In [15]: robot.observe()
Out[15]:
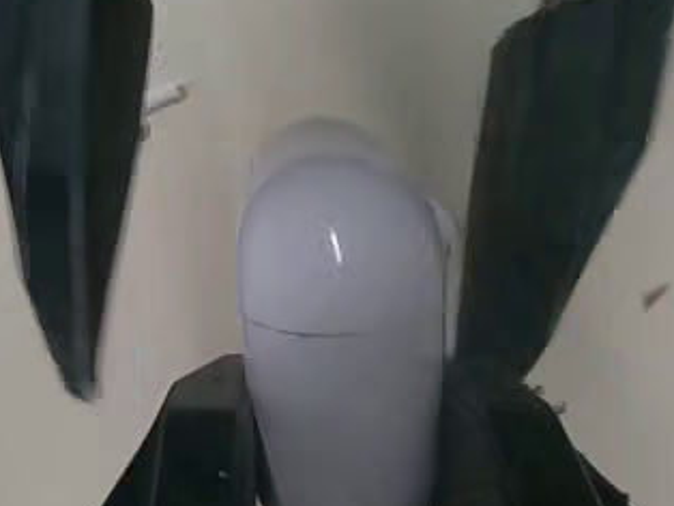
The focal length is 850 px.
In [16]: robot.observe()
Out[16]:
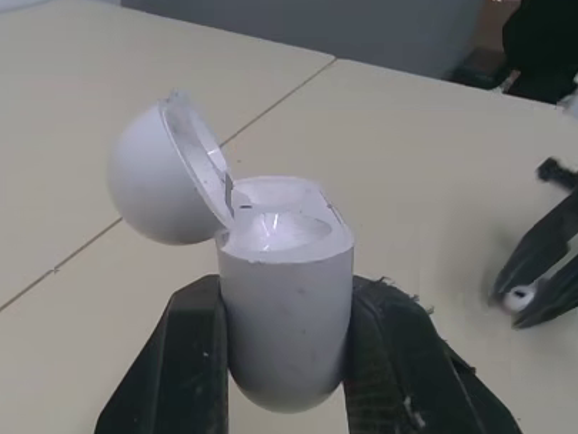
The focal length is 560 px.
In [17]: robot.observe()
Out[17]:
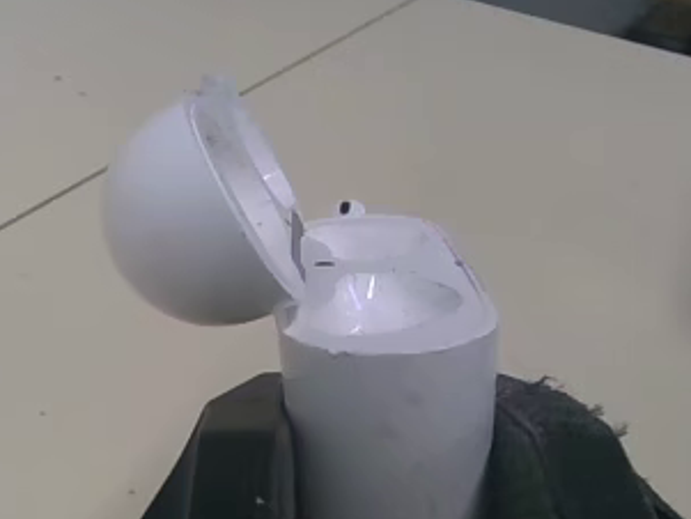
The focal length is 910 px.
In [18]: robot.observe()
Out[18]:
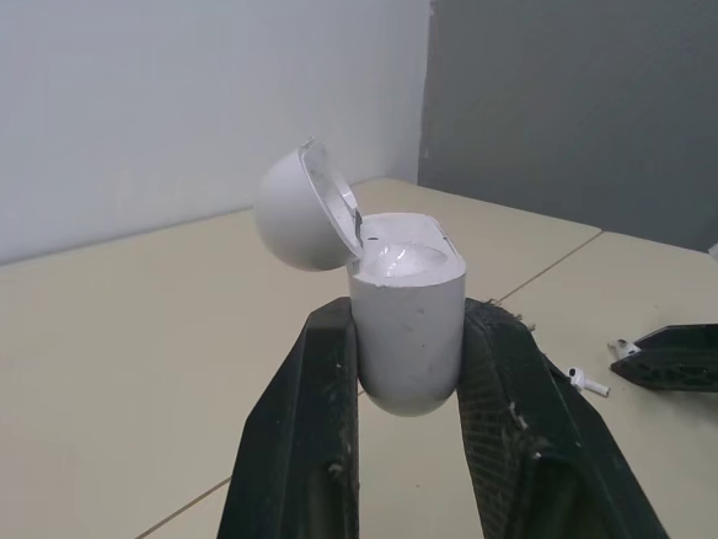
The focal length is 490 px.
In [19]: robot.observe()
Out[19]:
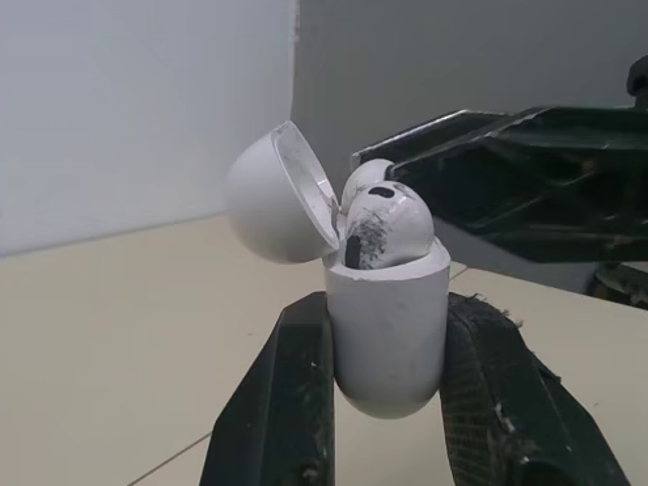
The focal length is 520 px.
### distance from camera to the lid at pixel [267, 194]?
Roughly 77 mm.

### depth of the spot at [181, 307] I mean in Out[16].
Roughly 78 mm.

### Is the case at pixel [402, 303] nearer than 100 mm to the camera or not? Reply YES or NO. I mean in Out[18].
YES.

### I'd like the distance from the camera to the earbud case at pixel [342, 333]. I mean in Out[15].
Roughly 76 mm.

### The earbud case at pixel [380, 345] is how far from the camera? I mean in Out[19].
Roughly 77 mm.

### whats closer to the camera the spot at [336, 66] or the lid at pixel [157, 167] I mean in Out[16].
The lid at pixel [157, 167].

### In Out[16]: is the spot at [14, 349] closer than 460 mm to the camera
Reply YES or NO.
YES.

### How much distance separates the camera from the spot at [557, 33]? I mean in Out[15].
Roughly 94 mm.

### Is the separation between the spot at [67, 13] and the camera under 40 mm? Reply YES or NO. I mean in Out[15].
NO.

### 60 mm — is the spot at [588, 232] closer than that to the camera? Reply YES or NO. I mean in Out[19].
NO.

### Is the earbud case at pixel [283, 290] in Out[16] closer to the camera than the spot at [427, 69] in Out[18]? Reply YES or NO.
YES.

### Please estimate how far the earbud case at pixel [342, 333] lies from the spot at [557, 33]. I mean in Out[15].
Roughly 42 mm.

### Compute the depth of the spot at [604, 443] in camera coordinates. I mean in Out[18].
Roughly 61 mm.

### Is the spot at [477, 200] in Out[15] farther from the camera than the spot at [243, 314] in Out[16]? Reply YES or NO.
YES.

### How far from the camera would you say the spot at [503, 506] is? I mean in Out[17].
Roughly 79 mm.

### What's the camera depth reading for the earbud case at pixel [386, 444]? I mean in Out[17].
Roughly 75 mm.

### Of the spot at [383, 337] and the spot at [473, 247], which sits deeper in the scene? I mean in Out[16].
The spot at [473, 247].

